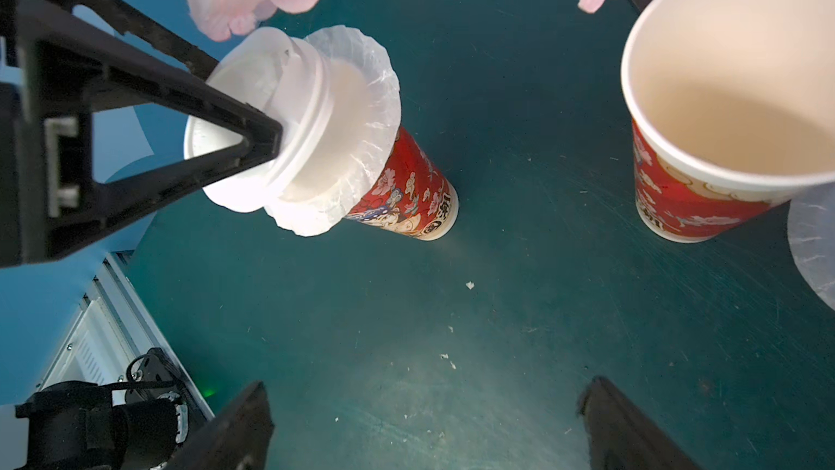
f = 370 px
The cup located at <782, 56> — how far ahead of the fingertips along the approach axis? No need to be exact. Around 10 cm forward.
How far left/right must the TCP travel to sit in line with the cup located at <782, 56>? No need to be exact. Looks like 15 cm right.
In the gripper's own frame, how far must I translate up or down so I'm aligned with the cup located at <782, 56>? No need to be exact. The gripper should go 7 cm up.
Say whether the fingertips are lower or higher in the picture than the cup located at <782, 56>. The fingertips are lower in the picture.
